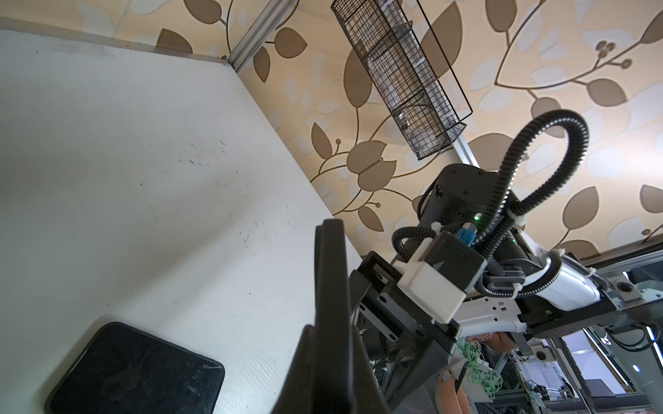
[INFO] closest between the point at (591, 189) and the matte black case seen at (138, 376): the matte black case seen at (138, 376)
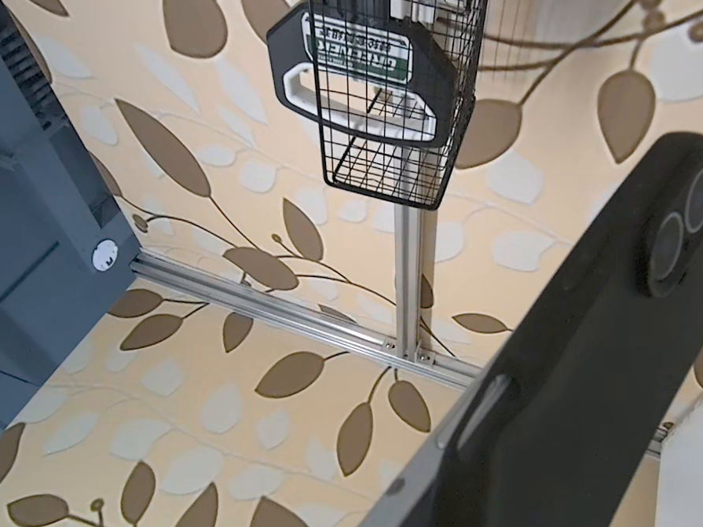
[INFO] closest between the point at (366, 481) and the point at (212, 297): the point at (366, 481)
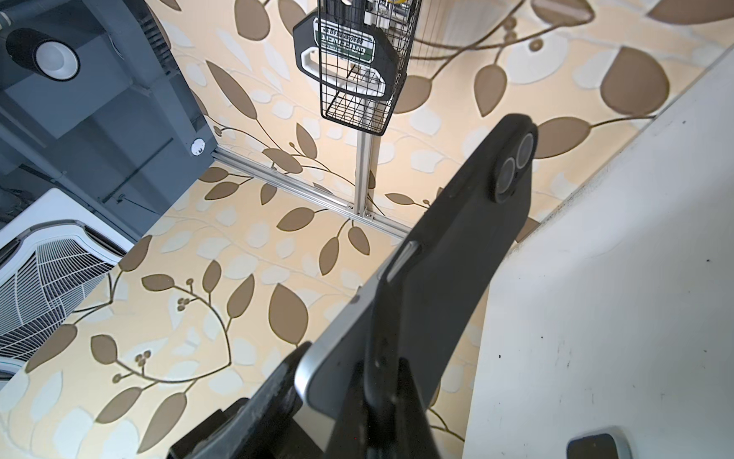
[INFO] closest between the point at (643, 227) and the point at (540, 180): the point at (643, 227)
